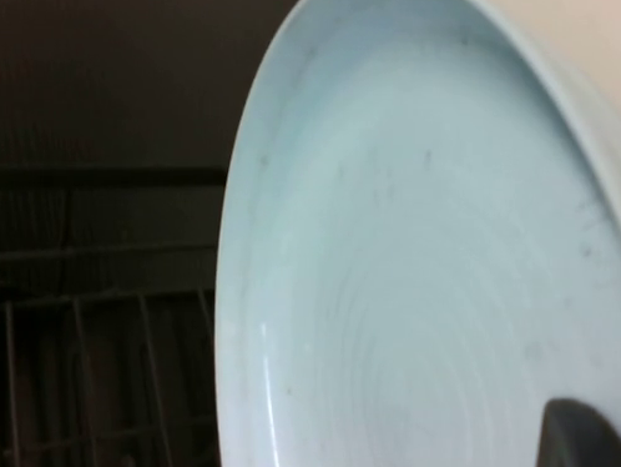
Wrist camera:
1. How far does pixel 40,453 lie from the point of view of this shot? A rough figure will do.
Maybe 31 centimetres.
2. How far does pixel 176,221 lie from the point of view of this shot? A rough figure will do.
Maybe 41 centimetres.
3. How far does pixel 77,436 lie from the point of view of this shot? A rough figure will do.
Maybe 32 centimetres.
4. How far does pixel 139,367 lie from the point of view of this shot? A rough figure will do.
Maybe 34 centimetres.
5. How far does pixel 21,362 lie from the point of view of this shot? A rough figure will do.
Maybe 33 centimetres.
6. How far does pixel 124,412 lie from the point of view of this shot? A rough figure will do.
Maybe 33 centimetres.
